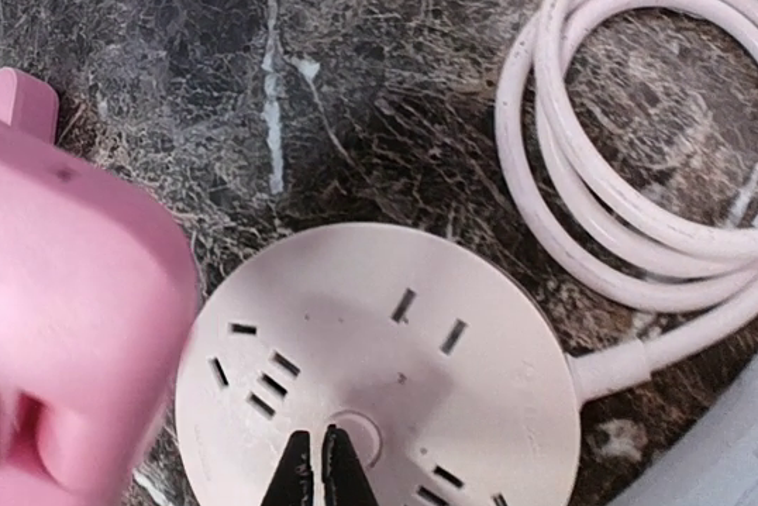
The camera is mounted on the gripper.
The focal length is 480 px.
Prompt: If each object's y is its pixel distance from the top edge of the image, which is nearer zero, the pink triangular socket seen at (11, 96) or the pink plug?
[1] the pink triangular socket [2] the pink plug
Response: [1]

Prompt: If I nudge the pink triangular socket horizontally to decrease its separation from the gripper, does it move right or left?
[1] right [2] left
Response: [1]

